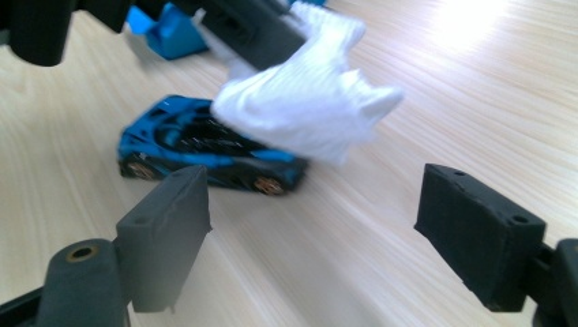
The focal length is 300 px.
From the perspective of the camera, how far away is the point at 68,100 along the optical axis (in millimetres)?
280

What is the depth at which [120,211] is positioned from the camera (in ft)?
0.631

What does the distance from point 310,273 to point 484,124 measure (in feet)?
0.551

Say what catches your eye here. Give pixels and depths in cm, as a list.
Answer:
- wipe [307, 102]: 11.3 cm

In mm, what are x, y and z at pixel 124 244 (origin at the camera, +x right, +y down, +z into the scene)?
(-36, 18, 65)

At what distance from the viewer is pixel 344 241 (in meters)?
0.167

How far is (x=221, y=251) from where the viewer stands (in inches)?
6.67

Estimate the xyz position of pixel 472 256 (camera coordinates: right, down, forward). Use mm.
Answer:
(48, 24, 77)

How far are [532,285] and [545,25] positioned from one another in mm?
343

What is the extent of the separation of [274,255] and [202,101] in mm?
124

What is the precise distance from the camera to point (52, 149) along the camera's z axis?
238mm

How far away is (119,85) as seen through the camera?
288 mm

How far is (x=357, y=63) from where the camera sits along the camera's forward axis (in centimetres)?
27.8

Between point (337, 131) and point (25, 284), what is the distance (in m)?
0.193

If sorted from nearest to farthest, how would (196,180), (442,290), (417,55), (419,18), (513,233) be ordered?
1. (513,233)
2. (196,180)
3. (442,290)
4. (417,55)
5. (419,18)

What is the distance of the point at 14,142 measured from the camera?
0.809 ft

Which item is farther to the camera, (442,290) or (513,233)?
(442,290)

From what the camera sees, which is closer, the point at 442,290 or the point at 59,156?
the point at 442,290
